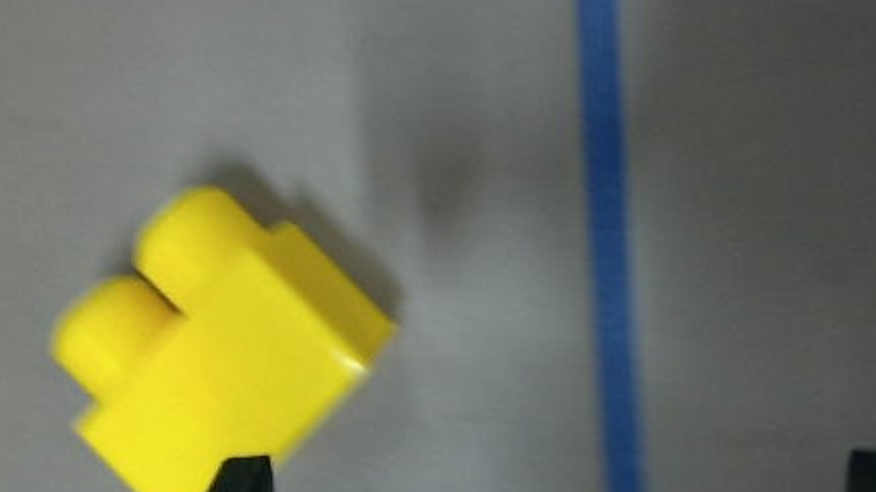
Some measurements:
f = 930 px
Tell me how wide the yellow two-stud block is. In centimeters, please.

6.7 cm

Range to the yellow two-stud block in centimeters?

20.8 cm

